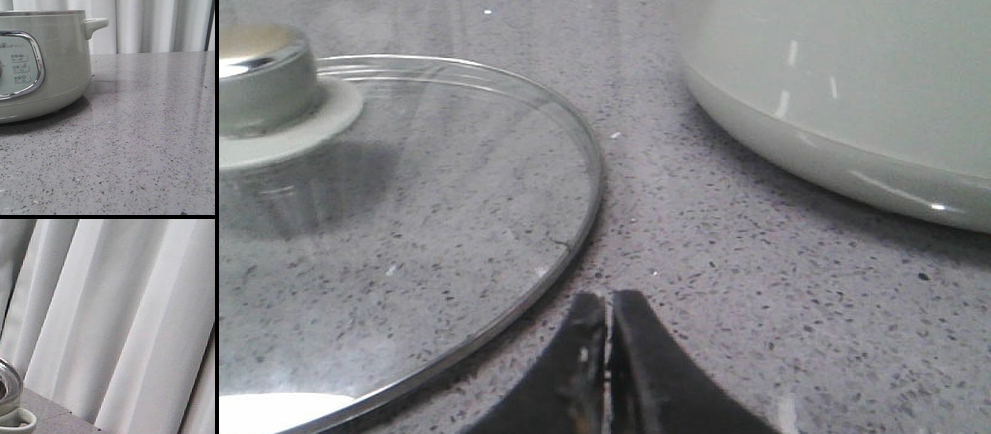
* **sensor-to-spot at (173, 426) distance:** 785 mm
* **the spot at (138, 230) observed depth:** 833 mm
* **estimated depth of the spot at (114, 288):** 843 mm
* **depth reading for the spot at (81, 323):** 857 mm
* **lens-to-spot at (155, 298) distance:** 782 mm
